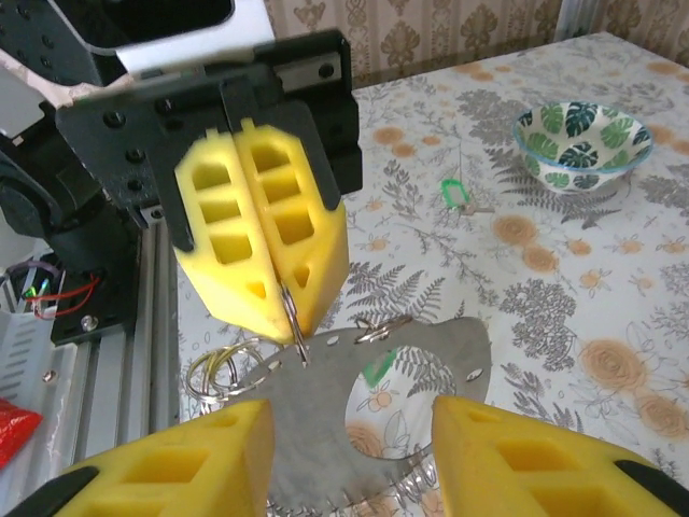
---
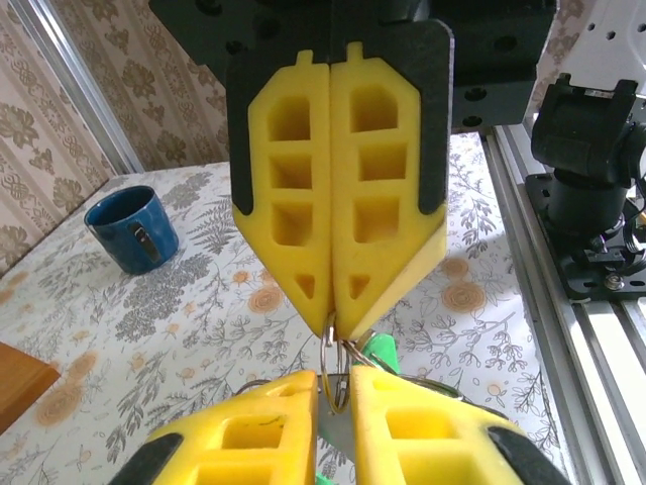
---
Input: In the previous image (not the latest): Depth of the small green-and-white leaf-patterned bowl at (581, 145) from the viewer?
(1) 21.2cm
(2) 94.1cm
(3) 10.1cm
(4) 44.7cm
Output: (4) 44.7cm
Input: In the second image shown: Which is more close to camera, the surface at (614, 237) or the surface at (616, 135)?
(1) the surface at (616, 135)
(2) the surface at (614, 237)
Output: (1) the surface at (616, 135)
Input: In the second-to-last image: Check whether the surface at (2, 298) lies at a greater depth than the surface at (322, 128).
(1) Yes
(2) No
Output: (1) Yes
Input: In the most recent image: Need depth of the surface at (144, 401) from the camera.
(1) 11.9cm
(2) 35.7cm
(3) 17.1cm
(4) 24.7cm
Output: (2) 35.7cm
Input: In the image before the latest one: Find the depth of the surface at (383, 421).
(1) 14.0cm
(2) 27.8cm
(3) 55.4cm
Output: (2) 27.8cm
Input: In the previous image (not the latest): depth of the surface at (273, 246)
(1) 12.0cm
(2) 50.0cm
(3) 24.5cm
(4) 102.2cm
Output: (1) 12.0cm
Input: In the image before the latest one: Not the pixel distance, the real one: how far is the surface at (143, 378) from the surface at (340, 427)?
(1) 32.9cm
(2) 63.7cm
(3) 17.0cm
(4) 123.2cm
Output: (3) 17.0cm
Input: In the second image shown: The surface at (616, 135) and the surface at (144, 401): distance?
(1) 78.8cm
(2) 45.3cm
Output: (2) 45.3cm
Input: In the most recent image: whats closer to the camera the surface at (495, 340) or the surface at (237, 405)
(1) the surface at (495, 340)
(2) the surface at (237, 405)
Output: (2) the surface at (237, 405)
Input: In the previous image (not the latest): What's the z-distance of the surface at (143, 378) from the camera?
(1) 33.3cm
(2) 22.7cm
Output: (1) 33.3cm
